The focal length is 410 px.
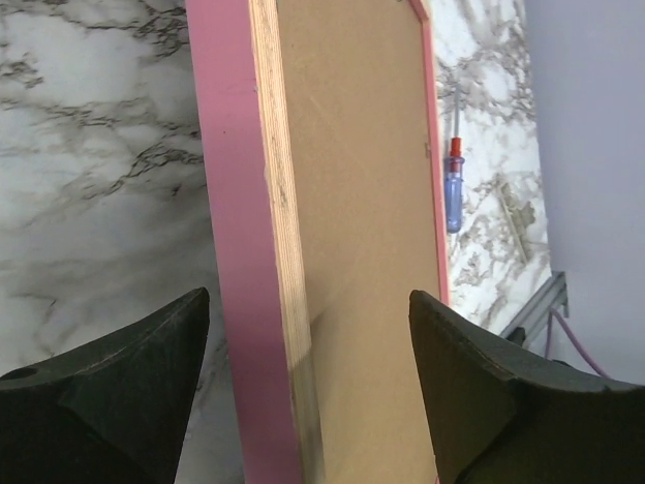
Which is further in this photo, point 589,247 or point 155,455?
point 589,247

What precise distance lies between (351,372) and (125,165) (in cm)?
15.9

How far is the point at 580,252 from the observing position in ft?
2.27

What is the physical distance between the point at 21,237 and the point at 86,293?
3.8 centimetres

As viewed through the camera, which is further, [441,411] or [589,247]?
[589,247]

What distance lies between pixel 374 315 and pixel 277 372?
0.11m

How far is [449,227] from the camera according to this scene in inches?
17.16

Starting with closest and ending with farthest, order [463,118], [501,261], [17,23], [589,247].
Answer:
[17,23], [463,118], [501,261], [589,247]

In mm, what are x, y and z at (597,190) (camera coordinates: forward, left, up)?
(645, -445, 83)

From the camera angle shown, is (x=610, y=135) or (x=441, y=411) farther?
(x=610, y=135)

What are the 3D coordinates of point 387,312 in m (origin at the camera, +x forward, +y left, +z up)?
(0.240, -0.038, -0.042)

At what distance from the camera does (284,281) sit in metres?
0.12

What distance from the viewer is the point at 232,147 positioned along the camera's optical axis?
0.12 metres

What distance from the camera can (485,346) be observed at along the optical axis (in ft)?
0.30

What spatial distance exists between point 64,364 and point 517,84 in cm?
67.5

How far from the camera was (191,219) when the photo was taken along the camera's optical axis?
0.24 metres

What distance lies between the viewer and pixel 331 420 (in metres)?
0.16

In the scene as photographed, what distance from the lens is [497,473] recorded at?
0.244 feet

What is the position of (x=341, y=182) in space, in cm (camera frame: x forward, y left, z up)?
(19.2, -0.9, 2.8)

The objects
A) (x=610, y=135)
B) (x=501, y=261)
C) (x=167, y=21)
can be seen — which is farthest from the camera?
(x=610, y=135)

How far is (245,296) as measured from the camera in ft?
0.39

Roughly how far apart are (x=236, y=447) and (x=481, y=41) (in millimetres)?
531

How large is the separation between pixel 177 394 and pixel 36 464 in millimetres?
54
